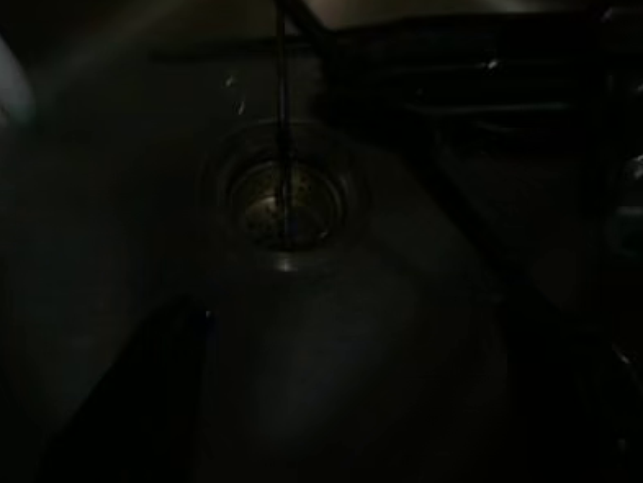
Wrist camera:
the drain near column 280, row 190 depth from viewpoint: 39.7 centimetres
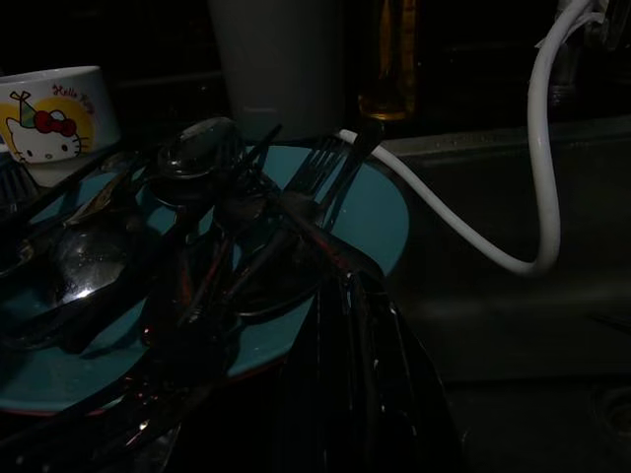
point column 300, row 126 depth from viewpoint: 35.7 centimetres
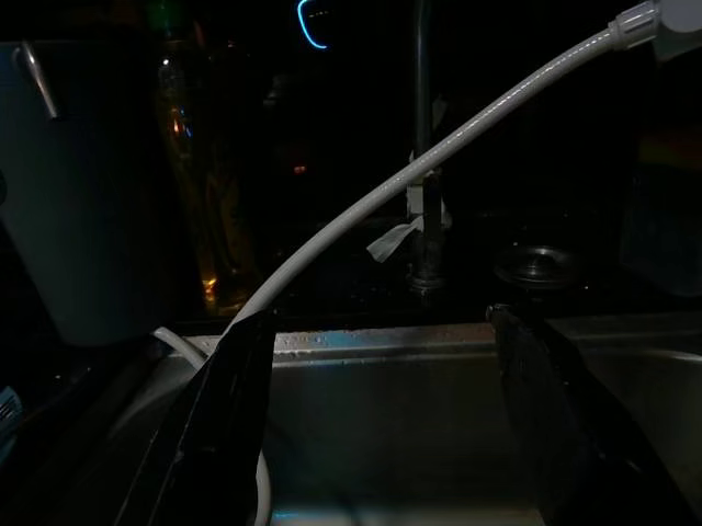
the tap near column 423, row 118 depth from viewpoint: 35.6 centimetres
